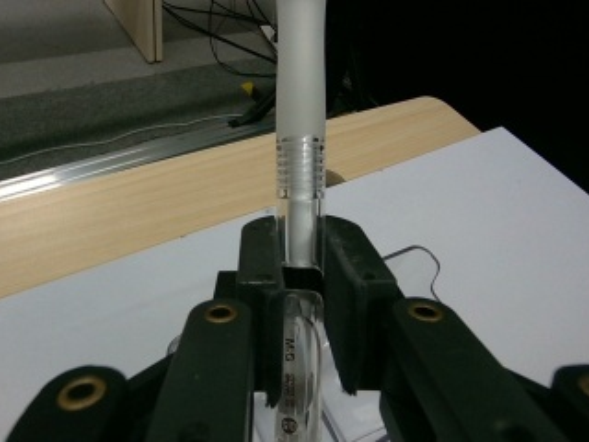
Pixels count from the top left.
**Who's farther from the camera here, the surface at (26, 391) or the surface at (210, 89)?**
the surface at (210, 89)

**what depth is the surface at (30, 260) at**
27.0 cm

**closer to camera: the surface at (321, 310) or the surface at (438, 131)?**
the surface at (321, 310)

**What is the distance between the surface at (438, 131) and the surface at (65, 214), measured point to point?**
41.2 cm

**Camera-to-surface at (65, 214) range?**
30.0 cm

**the depth at the surface at (363, 302)?**
7.6 cm

**What is the true 3D distance from the surface at (363, 302) to the surface at (321, 310)?**
2.3 cm

